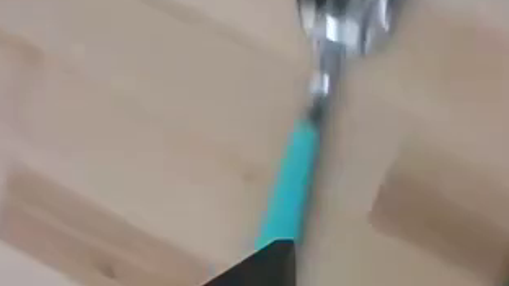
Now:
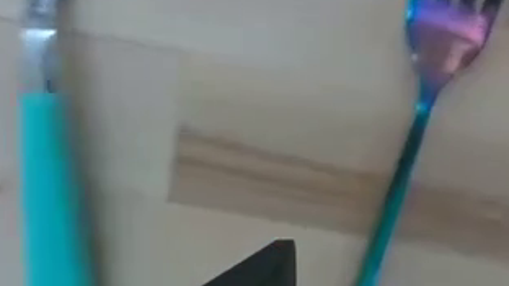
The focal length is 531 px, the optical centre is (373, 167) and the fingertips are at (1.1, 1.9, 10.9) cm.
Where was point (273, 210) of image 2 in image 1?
[442, 248]
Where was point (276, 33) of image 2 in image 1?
[481, 128]
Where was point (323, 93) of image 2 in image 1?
[503, 179]
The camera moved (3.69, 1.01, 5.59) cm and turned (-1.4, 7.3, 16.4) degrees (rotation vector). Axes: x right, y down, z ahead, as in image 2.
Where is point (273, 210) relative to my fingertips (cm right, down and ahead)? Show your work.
Same point in image 1: (442, 248)
Lens distortion: small
Corrected for the turn = (442, 248) rotated by (1.4, -7.3, -16.4) degrees = (393, 221)
Parallax in x = 393 - 273 = 120 px
Pixels from centre = 393 - 373 = 20 px
Depth = (focal length * move right - pixels from centre * move ahead) / parallax = (531 * 3.69 - 20 * 5.59) / 120 = (1959.39 - 111.8) / 120 = 1847.59 / 120 = 15.4 cm
Right of the camera = (x - centre x) * depth / focal length = (273 - 373) * 15.4 / 531 = -2.9 cm
Down from the camera = (y - centre y) * depth / focal length = (210 - 167) * 15.4 / 531 = 1.2 cm
Offset = (right, down, depth) - fingertips = (-2.9, 1.2, 15.4) - (1.1, 1.9, 10.9) = (-4.0, -0.7, 4.5) cm
Between the fingers? no
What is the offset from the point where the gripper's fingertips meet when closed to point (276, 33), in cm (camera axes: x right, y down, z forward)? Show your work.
Same point in image 1: (481, 128)
Lens distortion: small
Corrected for the turn = (481, 128) rotated by (1.4, -7.3, -16.4) degrees = (396, 97)
Parallax in x = 396 - 276 = 120 px
Pixels from centre = 396 - 373 = 23 px
Depth = (focal length * move right - pixels from centre * move ahead) / parallax = (531 * 3.69 - 23 * 5.59) / 120 = (1959.39 - 128.57) / 120 = 1830.82 / 120 = 15.3 cm
Right of the camera = (x - centre x) * depth / focal length = (276 - 373) * 15.3 / 531 = -2.8 cm
Down from the camera = (y - centre y) * depth / focal length = (33 - 167) * 15.3 / 531 = -3.9 cm
Offset = (right, down, depth) - fingertips = (-2.8, -3.9, 15.3) - (1.1, 1.9, 10.9) = (-3.9, -5.8, 4.4) cm
Between the fingers? no
